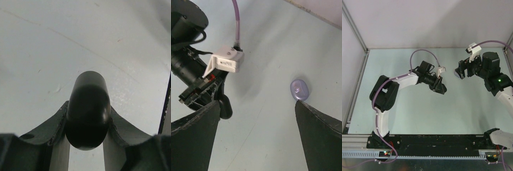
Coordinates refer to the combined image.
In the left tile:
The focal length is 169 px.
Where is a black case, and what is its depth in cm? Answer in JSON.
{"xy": [87, 89], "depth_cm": 9.8}
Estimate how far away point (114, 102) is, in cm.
26.2
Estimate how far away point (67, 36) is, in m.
0.21
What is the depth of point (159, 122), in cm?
34.3
